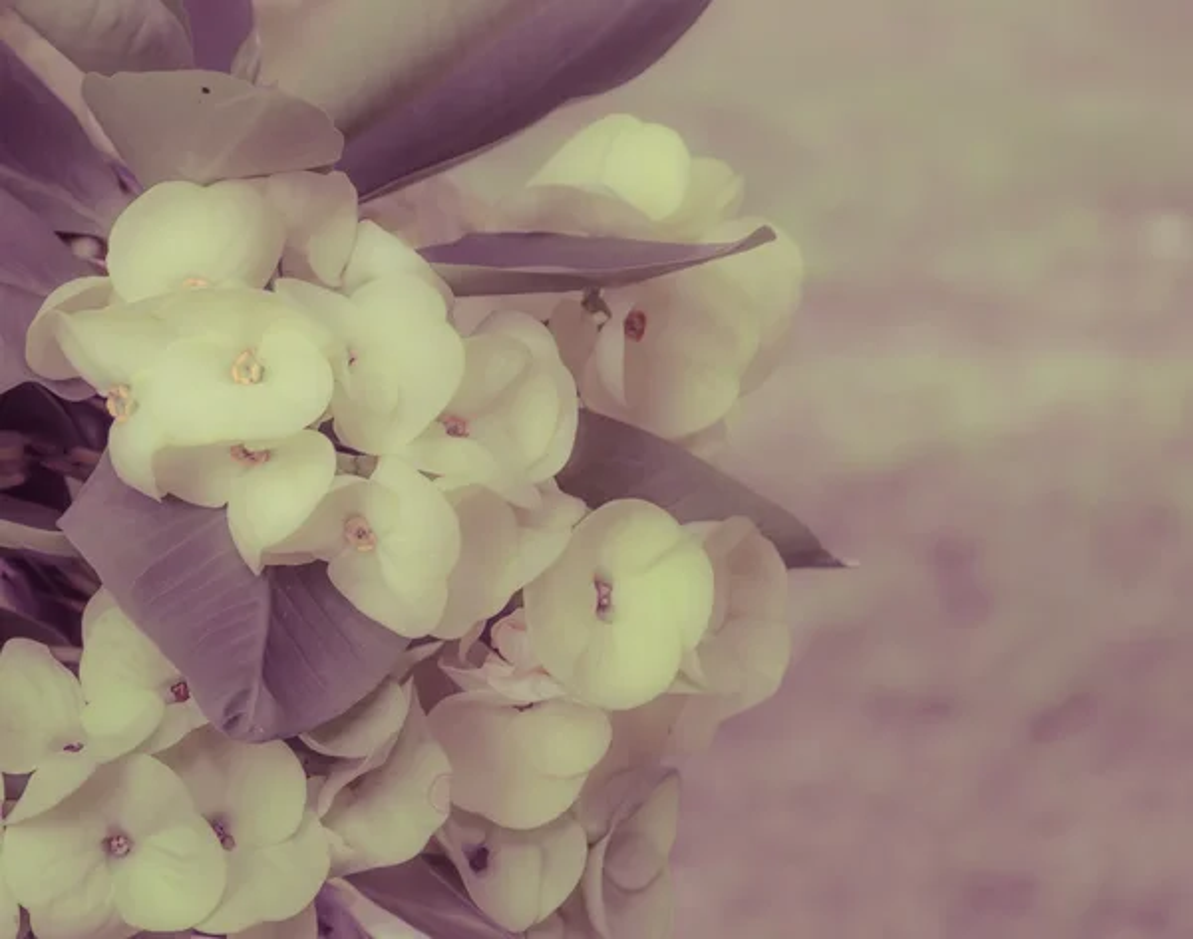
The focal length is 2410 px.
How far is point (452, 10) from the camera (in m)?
0.319
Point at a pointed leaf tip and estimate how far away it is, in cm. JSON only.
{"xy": [567, 261], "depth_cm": 32.5}
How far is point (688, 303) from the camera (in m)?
0.351
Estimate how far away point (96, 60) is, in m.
0.313
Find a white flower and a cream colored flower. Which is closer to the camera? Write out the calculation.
White flower: pixel (187, 367), depth ≈ 29.6 cm
Cream colored flower: pixel (629, 186), depth ≈ 35.4 cm
Compare the depths: 29.6 < 35.4
Answer: white flower
